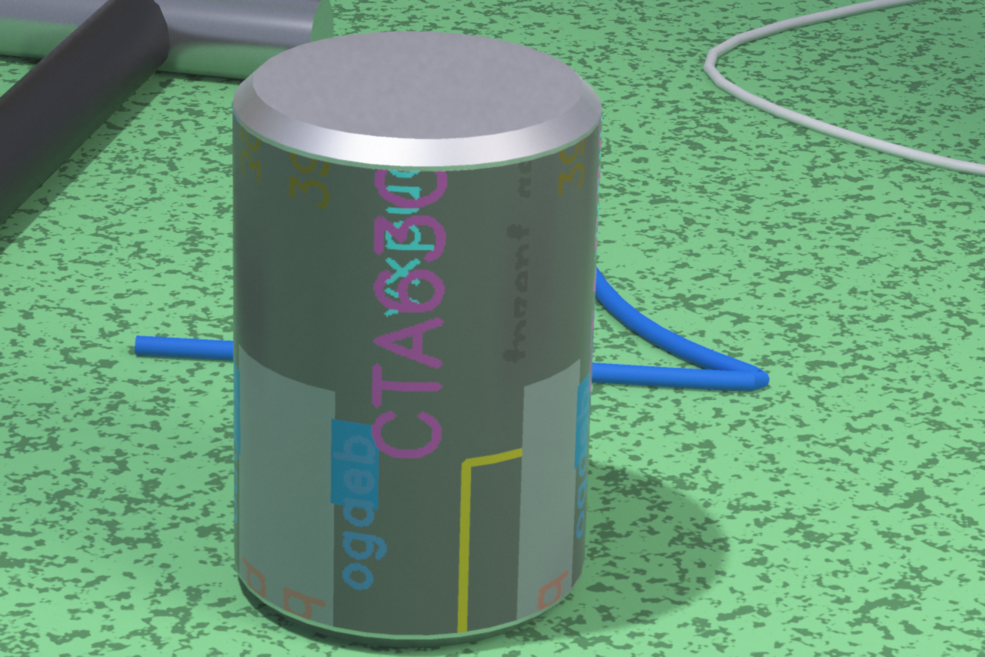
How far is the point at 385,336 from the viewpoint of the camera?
66.9cm

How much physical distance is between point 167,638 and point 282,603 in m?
0.03

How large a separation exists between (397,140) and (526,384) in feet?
0.19

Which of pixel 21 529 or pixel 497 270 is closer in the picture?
pixel 497 270

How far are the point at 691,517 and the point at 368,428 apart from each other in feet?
0.36

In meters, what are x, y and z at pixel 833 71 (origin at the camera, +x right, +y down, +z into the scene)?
(0.103, -0.078, 1.043)

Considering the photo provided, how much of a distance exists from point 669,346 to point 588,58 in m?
0.23

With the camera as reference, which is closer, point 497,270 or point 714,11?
point 497,270

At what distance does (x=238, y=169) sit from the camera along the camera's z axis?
681 millimetres

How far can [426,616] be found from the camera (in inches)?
27.27

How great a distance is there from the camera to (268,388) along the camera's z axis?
0.69 metres

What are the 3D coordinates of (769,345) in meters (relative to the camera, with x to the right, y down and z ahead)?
(0.068, 0.004, 0.848)

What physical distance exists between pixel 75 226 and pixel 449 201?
27.1cm

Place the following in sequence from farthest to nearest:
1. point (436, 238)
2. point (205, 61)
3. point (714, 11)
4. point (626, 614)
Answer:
point (714, 11) → point (205, 61) → point (626, 614) → point (436, 238)

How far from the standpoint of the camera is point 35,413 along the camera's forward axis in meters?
0.80

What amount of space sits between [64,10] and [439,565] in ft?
1.23

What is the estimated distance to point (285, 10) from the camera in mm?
1005

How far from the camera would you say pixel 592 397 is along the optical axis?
32.15 inches

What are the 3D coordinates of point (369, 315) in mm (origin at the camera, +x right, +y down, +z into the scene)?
(-24, -2, 668)

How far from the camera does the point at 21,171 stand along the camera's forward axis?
2.949 ft

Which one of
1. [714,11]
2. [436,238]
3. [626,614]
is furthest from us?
[714,11]

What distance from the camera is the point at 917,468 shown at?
78.5cm

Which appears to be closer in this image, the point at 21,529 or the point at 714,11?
the point at 21,529
